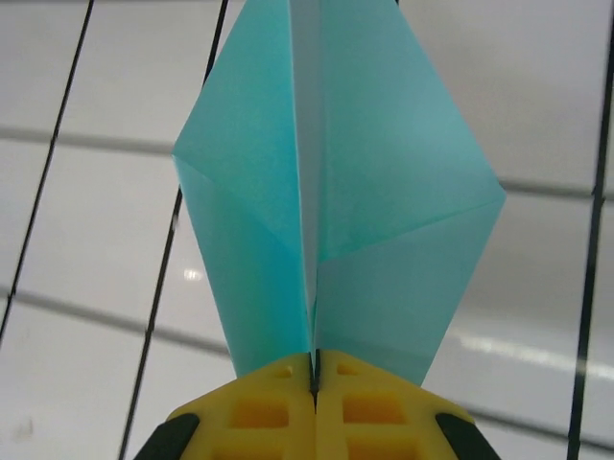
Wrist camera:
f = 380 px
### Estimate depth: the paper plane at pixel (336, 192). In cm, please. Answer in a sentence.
The range from the camera to the paper plane at pixel (336, 192) is 8.8 cm.

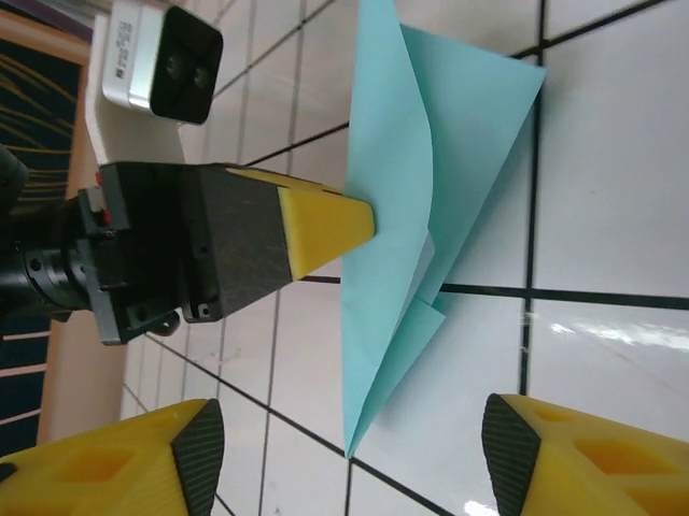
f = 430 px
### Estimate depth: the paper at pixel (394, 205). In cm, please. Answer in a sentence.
The range from the camera to the paper at pixel (394, 205) is 16.7 cm.

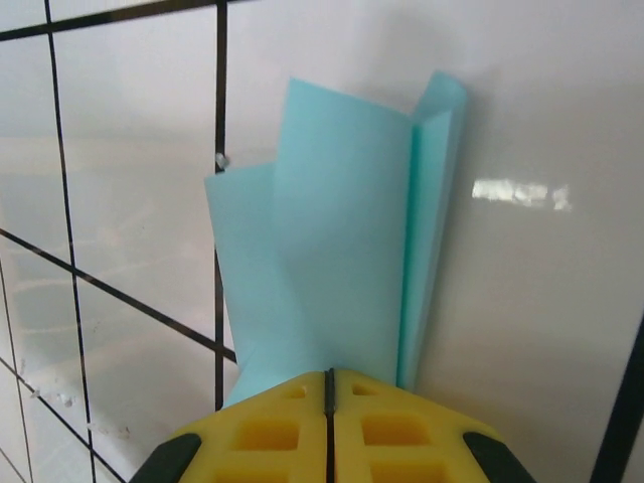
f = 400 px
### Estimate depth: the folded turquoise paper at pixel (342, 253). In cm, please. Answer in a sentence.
The range from the camera to the folded turquoise paper at pixel (342, 253) is 8.4 cm.

